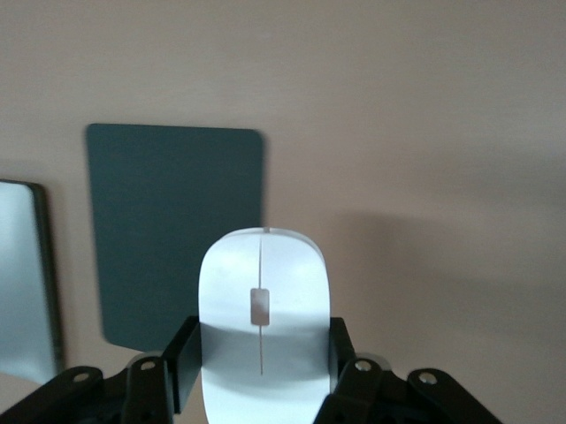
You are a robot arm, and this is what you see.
Measured in 3D, the distance from the point at (112,401) to the point at (446,260) is 8.2 in.
Looking at the point at (244,311) and the point at (446,260), the one further back is the point at (446,260).
The point at (271,375) is at a depth of 5.8 in.
From the camera, the point at (461,50) is more distant than the point at (112,401) by 4.0 in.
